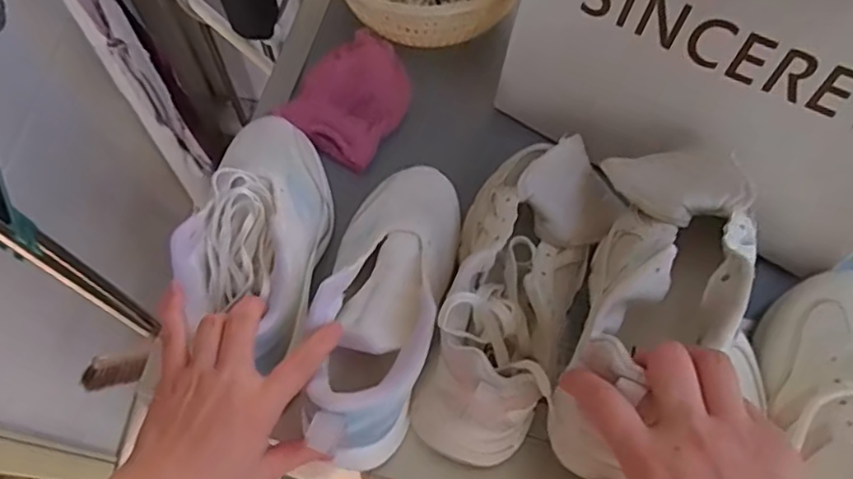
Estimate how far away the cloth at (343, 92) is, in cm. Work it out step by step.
Endpoints: (392, 45), (315, 146)
True size ≈ 12.1 cm
Apparent size = √((392 − 315)² + (146 − 45)²) = 127 px
Focal length ≈ 630 px
Distance from the camera = focal length × true size ÷ apparent size = 630 × 12.1 ÷ 127 = 60.0 cm
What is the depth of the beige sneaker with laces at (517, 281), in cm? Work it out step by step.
Endpoints: (574, 134), (451, 460)
True size ≈ 26.1 cm
Apparent size = √((574 − 451)² + (460 − 134)²) = 348 px
Distance from the camera = focal length × true size ÷ apparent size = 630 × 26.1 ÷ 348 = 47.2 cm
